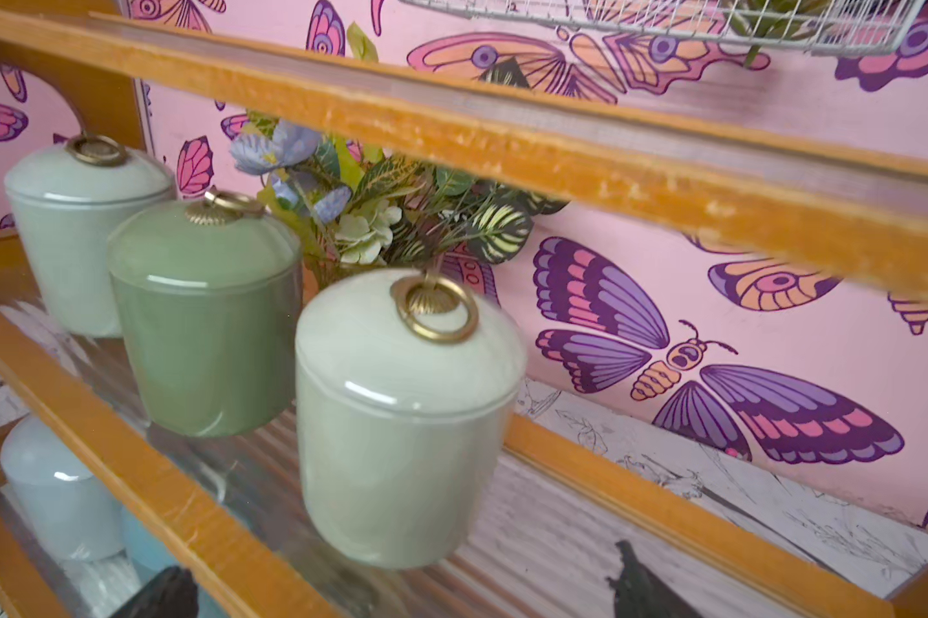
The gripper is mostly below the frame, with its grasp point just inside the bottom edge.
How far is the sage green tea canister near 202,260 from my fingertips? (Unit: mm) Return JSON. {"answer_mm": 127}
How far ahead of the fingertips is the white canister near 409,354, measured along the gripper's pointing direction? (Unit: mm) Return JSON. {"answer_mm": 47}
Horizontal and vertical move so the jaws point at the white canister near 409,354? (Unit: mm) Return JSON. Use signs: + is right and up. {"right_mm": 1, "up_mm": 30}
